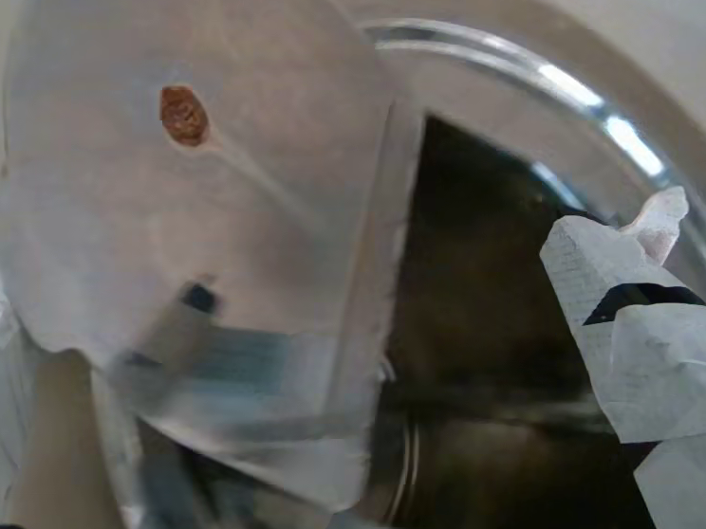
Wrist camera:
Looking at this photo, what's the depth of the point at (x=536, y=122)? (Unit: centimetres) 23.5 cm
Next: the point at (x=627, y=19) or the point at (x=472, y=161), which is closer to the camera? the point at (x=472, y=161)
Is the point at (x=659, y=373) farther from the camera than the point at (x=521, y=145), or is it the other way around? the point at (x=521, y=145)
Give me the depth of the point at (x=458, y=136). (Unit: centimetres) 21.6 cm
